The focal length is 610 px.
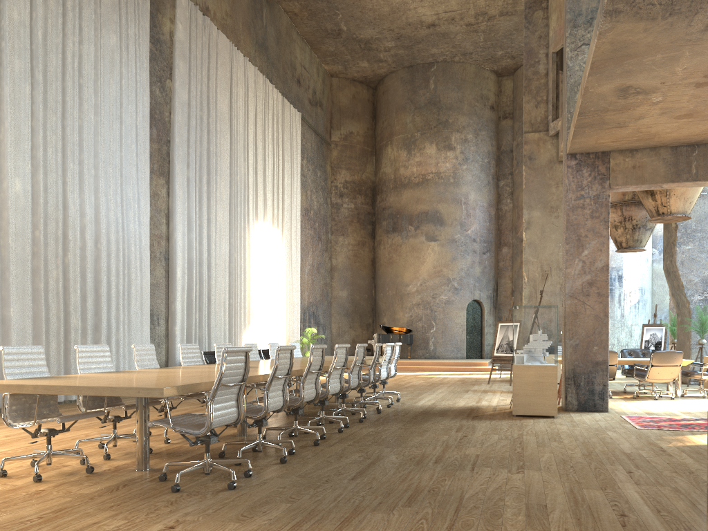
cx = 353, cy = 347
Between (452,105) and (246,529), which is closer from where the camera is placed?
(246,529)

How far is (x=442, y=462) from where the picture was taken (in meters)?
5.32

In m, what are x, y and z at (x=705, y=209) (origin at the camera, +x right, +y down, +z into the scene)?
(8.31, -3.28, 14.37)

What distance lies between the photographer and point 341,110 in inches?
961

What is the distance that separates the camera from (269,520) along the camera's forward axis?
3.59m

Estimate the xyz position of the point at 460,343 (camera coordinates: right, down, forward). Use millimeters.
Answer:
(4035, -167, 23103)

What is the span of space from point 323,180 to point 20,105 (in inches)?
593

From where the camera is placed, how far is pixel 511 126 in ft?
79.1

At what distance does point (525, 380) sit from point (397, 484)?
444cm

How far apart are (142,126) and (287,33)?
10.0 m

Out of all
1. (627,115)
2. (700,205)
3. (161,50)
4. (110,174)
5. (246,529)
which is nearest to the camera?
(246,529)

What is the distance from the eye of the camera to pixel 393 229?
2388cm

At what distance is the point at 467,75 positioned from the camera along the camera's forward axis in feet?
75.6

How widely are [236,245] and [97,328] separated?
19.0 feet

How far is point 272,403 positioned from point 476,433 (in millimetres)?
2721

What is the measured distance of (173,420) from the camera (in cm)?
454

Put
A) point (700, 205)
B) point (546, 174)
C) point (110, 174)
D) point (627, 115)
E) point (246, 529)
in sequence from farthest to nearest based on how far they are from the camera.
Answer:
point (546, 174), point (700, 205), point (110, 174), point (627, 115), point (246, 529)

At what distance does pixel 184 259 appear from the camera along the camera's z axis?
1335 centimetres

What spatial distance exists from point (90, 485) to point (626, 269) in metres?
21.1

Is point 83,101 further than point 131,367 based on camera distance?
No

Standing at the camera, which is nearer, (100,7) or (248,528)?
(248,528)

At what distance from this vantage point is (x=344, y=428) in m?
7.36

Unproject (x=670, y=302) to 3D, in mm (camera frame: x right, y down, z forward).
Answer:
(9669, -1381, 18573)
